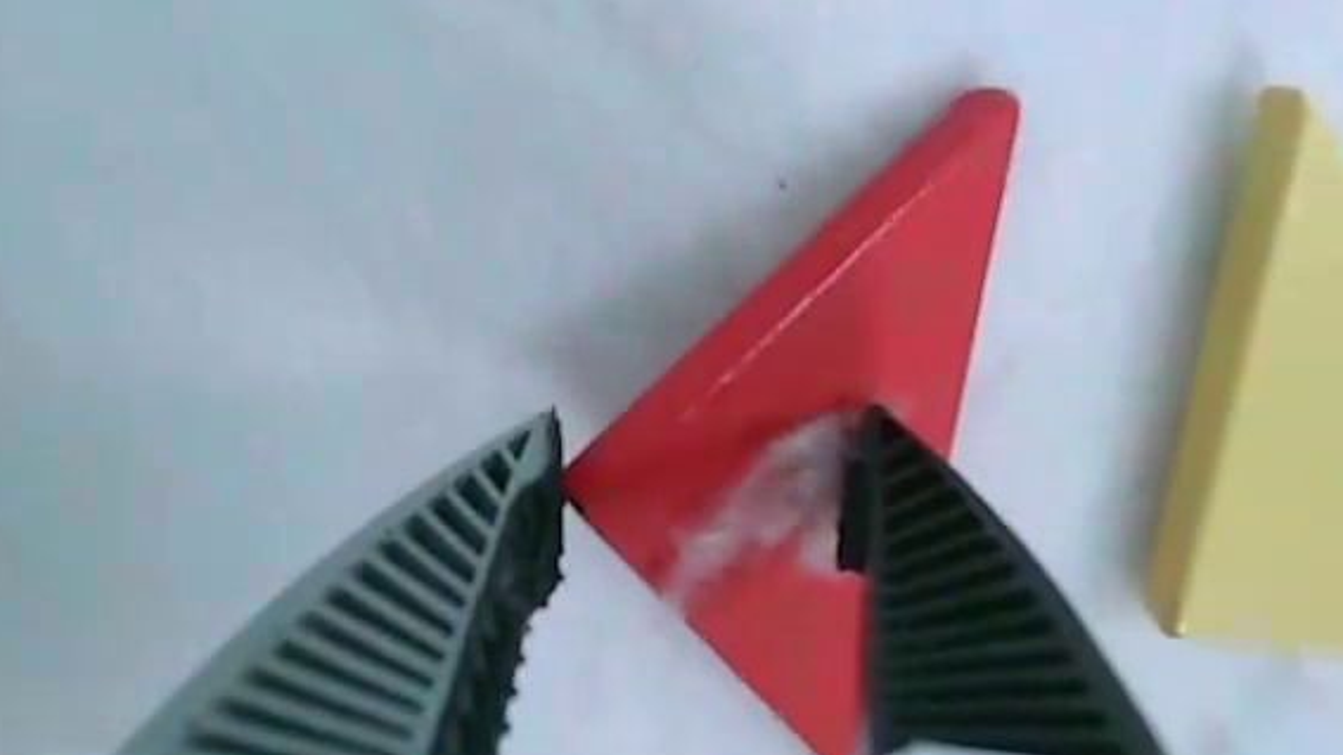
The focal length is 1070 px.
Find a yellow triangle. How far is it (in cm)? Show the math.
Pixel: (1294, 403)
Opposite edges: (1266, 88), (1266, 644)
Apparent size = 644 - 88 = 556 px
Physical size: about 6.4 cm
Depth = focal length * physical size / apparent size = 1070 * 6.4 / 556 = 12.3 cm
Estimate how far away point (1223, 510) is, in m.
0.12
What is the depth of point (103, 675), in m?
0.14
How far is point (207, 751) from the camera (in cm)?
8.2
